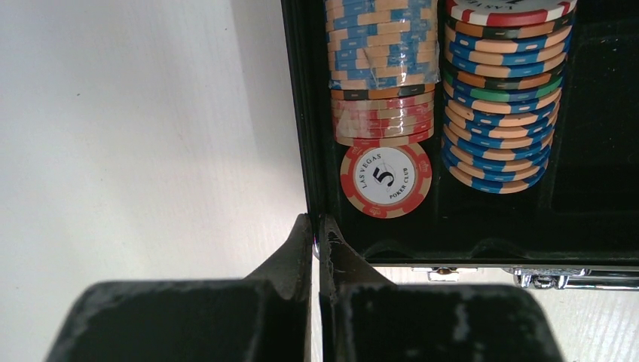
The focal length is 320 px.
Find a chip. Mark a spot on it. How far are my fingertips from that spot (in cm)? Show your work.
Where the fingertips would meet: pixel (317, 220), depth ≈ 14.9 cm
Chip: pixel (384, 173), depth ≈ 13.0 cm
Ahead = object depth − fingertip depth = 13.0 − 14.9 = -1.9 cm
Right of the fingertips ≈ 2.7 cm
Down from the fingertips ≈ -2.1 cm
Straight-line distance = √(ahead² + right² + down²) = √((-1.9)² + 2.7² + (-2.1)²) = 3.9 cm
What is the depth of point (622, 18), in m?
0.120
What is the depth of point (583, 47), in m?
0.122
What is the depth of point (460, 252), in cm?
13.9
